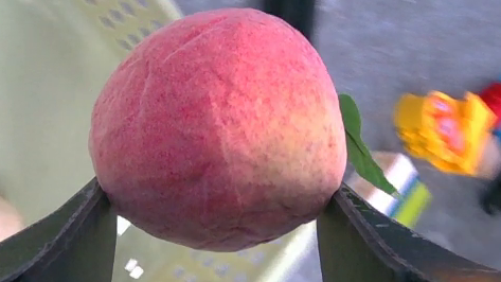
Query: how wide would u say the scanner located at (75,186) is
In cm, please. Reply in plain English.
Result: No scanner in view, so I can't say.
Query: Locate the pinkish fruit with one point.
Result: (220,120)
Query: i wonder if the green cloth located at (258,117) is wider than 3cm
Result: The camera can't see the green cloth from here.
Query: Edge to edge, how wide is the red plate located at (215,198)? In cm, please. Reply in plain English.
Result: I can't spot any red plate.
